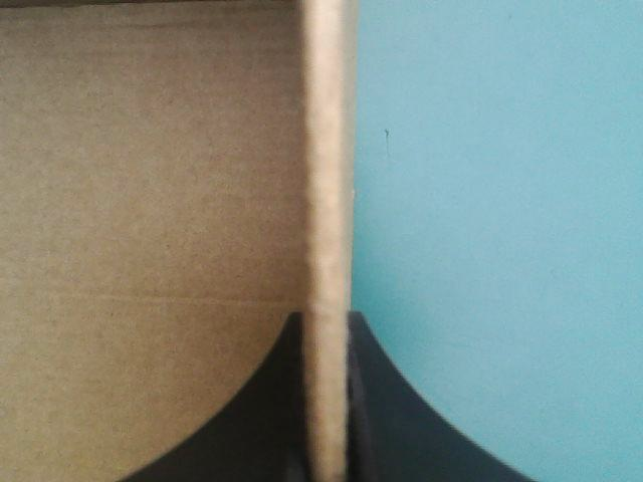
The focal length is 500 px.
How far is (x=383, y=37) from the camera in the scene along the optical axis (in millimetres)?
270

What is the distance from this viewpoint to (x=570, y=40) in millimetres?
266

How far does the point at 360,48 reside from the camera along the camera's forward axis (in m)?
0.270

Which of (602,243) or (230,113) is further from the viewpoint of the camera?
(602,243)

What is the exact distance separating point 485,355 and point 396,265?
0.209 feet

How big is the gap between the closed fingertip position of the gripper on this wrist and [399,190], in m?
0.154

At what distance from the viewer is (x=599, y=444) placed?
248mm

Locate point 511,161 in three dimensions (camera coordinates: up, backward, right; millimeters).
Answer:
(30, -263, 101)

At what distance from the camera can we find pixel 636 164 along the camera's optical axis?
0.260 metres

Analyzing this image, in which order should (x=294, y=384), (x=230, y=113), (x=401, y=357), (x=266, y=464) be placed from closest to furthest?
(x=266, y=464)
(x=294, y=384)
(x=230, y=113)
(x=401, y=357)

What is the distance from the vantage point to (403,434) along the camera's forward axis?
71 mm

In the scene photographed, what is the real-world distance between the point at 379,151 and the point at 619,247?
0.132m

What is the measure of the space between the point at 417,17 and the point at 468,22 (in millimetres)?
27

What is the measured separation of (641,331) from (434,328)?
0.338 feet

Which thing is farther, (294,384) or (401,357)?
(401,357)

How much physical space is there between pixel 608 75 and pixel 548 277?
11.2 centimetres

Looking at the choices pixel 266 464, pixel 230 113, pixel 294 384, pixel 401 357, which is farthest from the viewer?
pixel 401 357

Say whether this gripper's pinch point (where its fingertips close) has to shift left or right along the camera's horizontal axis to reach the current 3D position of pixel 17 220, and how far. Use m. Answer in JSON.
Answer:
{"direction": "left", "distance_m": 0.105}

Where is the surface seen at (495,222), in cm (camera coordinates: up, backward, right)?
(-0.2, -26.0, 9.2)

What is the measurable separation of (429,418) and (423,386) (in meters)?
0.189

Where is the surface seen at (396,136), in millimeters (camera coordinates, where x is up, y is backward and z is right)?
(44, -266, 41)

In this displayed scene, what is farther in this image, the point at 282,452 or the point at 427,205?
the point at 427,205

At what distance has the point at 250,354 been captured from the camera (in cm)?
16.9

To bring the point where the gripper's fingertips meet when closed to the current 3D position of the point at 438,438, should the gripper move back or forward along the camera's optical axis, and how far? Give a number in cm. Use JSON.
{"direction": "back", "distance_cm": 5.2}

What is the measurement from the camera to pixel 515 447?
24.9cm

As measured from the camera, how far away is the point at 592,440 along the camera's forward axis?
249 millimetres

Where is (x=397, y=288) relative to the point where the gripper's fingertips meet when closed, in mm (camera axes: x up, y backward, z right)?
(-5, -136, 39)
